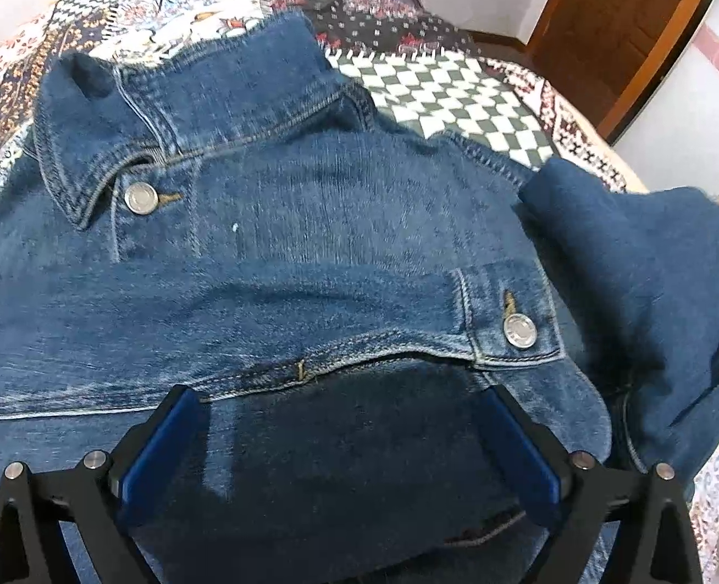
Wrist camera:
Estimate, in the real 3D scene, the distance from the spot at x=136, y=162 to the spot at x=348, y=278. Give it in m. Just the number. 0.122
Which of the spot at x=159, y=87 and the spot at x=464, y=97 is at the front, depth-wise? spot at x=159, y=87
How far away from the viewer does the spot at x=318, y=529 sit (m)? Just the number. 0.099
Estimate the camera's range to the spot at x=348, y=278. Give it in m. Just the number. 0.147
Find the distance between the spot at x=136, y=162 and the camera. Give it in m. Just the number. 0.133
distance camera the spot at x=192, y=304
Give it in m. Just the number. 0.129
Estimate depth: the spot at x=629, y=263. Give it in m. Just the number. 0.124
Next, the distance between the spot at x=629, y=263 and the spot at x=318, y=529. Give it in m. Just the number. 0.177
